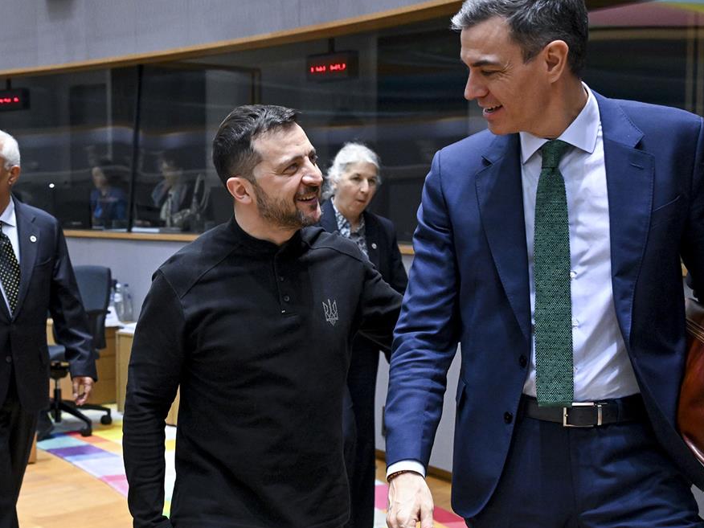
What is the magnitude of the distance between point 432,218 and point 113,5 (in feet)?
23.0

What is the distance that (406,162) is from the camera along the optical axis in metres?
6.42

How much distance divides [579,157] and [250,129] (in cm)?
73

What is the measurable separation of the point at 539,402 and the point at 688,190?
1.57 ft

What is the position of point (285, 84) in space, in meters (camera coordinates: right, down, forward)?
(-0.46, -1.24, 7.42)

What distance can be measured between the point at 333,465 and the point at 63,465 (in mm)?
4390

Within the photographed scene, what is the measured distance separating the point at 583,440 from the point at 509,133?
589 millimetres

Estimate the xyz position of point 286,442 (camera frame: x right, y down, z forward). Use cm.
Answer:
(-14, 38, 226)

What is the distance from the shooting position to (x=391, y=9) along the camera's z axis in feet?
20.1

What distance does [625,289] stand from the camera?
6.32 feet

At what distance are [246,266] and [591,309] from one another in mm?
754

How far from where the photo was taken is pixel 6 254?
3.92 metres

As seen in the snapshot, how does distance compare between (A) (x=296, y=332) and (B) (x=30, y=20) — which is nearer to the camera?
(A) (x=296, y=332)

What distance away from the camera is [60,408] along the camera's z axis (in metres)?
7.38

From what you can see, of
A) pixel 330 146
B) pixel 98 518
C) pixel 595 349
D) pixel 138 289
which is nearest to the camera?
pixel 595 349

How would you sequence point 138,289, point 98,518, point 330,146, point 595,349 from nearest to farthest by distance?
point 595,349 → point 98,518 → point 330,146 → point 138,289

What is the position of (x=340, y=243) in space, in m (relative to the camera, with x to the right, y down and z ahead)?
(-0.03, -0.05, 2.50)

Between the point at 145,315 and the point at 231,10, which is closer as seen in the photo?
the point at 145,315

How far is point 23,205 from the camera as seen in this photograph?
4.13m

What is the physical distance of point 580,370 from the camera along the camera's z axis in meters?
1.96

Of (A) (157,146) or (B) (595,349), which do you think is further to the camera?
(A) (157,146)

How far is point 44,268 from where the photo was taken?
13.1 ft

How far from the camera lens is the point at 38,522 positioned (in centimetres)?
513
